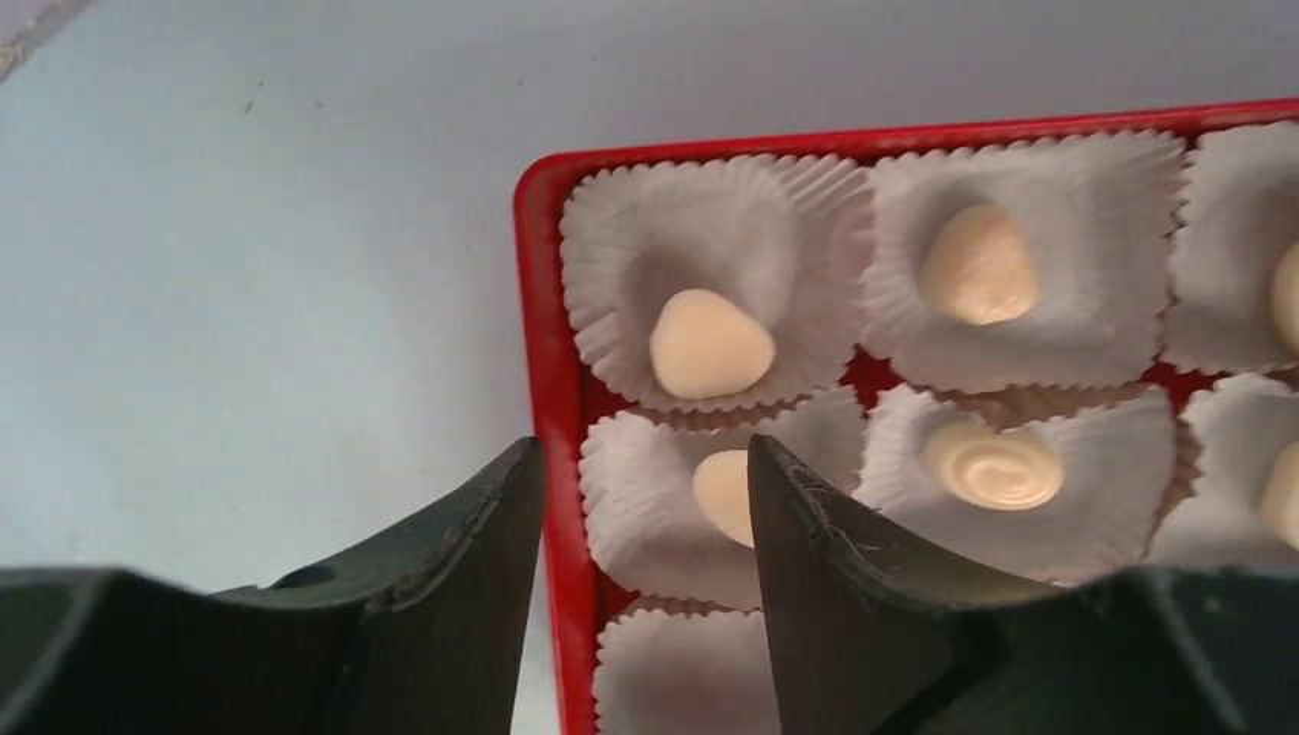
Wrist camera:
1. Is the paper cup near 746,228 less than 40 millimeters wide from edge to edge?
no
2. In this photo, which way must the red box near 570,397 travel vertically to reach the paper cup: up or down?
up
